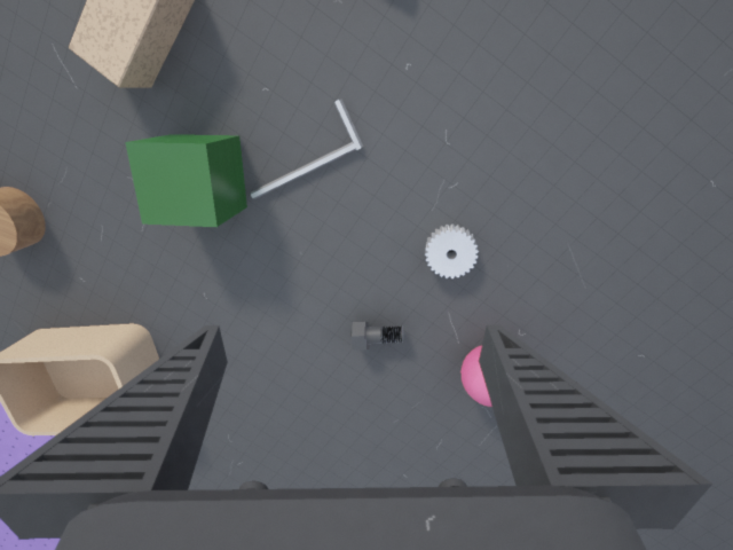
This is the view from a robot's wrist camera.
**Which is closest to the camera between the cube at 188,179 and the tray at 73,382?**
The cube, I think.

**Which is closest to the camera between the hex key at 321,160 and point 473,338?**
The hex key at 321,160, I think.

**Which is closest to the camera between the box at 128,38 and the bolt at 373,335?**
The box, I think.

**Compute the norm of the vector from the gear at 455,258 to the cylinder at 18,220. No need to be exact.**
0.28 meters or so.

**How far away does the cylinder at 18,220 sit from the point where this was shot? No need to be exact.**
Close to 0.28 meters.

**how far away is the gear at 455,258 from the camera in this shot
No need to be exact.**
Roughly 0.26 meters.

